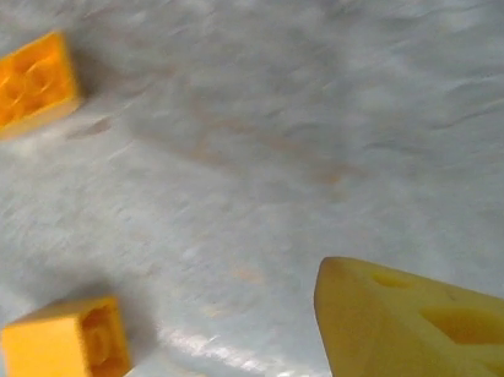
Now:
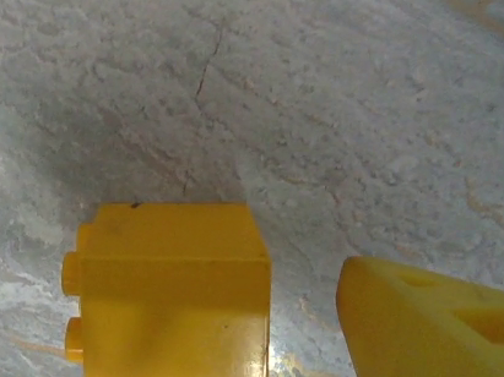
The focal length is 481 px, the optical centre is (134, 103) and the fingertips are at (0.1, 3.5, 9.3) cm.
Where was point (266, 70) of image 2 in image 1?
[106, 212]
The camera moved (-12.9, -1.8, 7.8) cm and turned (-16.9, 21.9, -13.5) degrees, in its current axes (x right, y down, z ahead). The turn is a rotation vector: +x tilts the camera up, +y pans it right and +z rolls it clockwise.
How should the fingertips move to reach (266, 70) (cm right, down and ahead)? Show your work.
In image 1: (106, 212)
Lens distortion: small
With the camera's turn undone = (106, 212) rotated by (16.9, -21.9, 13.5) degrees = (-100, 38)
Parallax in x = -100 - 266 = -366 px
Pixels from centre = -100 - 134 = -234 px
Depth = (focal length * move right - pixels from centre * move ahead) / parallax = (481 * (-12.9) - (-234) * 7.8) / (-366) = (-6204.9 - (-1825.2)) / (-366) = -4379.7 / (-366) = 12.0 cm
Right of the camera = (x - centre x) * depth / focal length = (266 - 134) * 12.0 / 481 = 3.3 cm
Down from the camera = (y - centre y) * depth / focal length = (70 - 103) * 12.0 / 481 = -0.8 cm
Offset = (right, down, depth) - fingertips = (3.3, -0.8, 12.0) - (0.1, 3.5, 9.3) = (3.2, -4.3, 2.7) cm
Between the fingers? no
